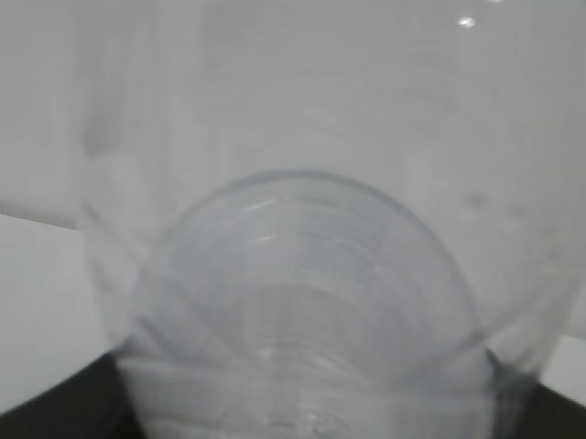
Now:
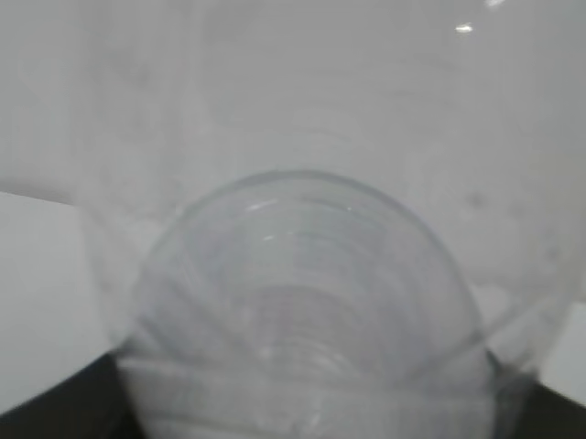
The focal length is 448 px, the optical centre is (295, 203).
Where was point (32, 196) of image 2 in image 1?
[73, 229]
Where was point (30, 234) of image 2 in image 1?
[74, 263]
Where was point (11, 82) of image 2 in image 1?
[66, 137]
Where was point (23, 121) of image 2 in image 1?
[73, 168]
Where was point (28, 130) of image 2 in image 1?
[77, 175]
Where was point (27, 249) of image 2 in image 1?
[73, 276]
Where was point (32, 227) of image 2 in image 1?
[75, 257]
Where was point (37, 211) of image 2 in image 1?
[78, 243]
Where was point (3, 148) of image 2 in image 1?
[52, 189]
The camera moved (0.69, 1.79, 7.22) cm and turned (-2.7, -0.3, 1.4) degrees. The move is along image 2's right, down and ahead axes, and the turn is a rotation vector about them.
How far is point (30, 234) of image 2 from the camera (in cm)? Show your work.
Match in image 1: (74, 263)
Lens distortion: small
With the camera's turn undone = (74, 263) rotated by (2.7, 0.3, -1.4) degrees = (79, 247)
Disparity in x = 79 - 30 = 49 px
Pixels from centre = 79 - 295 = -216 px
Depth = (focal length · move right - pixels from centre · move ahead) / disparity = (448 · 0.69 - (-216) · 7.22) / 49 = (309.12 - (-1559.52)) / 49 = 1868.64 / 49 = 38.1 cm
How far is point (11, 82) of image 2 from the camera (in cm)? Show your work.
Match in image 1: (66, 137)
Lens distortion: small
With the camera's turn undone = (66, 137) rotated by (2.7, 0.3, -1.4) degrees = (65, 121)
Disparity in x = 65 - 11 = 54 px
Pixels from centre = 65 - 295 = -230 px
Depth = (focal length · move right - pixels from centre · move ahead) / disparity = (448 · 0.69 - (-230) · 7.22) / 54 = (309.12 - (-1660.6)) / 54 = 1969.72 / 54 = 36.5 cm
